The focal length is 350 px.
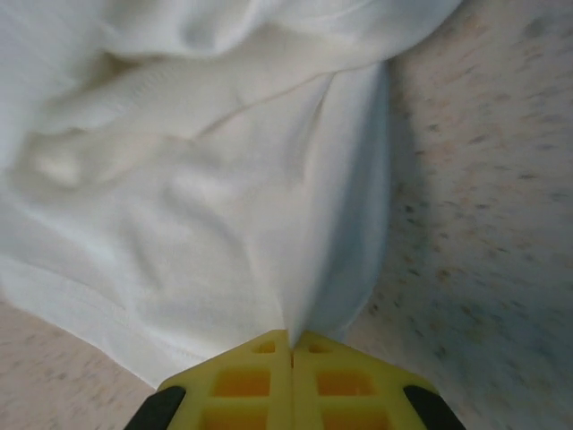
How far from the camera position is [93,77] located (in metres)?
0.118

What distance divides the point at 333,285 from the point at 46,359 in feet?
0.464

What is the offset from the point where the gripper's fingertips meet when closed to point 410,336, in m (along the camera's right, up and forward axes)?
(0.038, -0.003, 0.019)

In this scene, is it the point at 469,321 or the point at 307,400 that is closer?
the point at 307,400

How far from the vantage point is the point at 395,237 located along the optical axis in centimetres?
11.4

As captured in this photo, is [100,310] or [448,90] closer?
[448,90]

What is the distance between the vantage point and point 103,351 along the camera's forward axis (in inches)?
5.83

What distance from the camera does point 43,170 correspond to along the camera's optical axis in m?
0.143

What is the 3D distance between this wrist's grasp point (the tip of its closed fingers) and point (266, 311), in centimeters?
2.4

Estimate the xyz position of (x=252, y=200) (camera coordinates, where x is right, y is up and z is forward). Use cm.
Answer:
(-1.2, 0.6, 12.0)

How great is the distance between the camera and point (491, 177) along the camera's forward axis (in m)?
0.106

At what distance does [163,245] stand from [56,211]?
0.051 metres

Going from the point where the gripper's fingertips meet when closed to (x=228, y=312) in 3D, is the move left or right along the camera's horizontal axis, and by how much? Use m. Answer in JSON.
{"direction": "left", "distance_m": 0.022}

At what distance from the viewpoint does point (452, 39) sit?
0.109 metres

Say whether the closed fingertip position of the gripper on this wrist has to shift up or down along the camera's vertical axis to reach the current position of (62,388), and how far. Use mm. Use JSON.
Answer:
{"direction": "down", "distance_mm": 41}

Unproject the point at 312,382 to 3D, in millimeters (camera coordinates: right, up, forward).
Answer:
(5, -31, 66)

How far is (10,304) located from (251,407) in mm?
163

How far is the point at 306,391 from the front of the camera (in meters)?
0.063

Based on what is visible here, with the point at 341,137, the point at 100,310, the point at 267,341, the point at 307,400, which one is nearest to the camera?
the point at 307,400

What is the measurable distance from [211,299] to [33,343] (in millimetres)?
103

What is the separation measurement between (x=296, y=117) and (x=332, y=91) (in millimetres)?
14

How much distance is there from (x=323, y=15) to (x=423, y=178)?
0.057 meters

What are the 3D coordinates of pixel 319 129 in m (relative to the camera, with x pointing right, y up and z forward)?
(0.010, 0.028, 0.109)

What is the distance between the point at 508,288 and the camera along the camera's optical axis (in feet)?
0.342

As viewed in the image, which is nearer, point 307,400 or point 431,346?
point 307,400

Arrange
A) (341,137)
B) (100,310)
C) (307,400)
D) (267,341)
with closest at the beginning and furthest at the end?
1. (307,400)
2. (267,341)
3. (341,137)
4. (100,310)

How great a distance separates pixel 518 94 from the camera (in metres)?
0.103
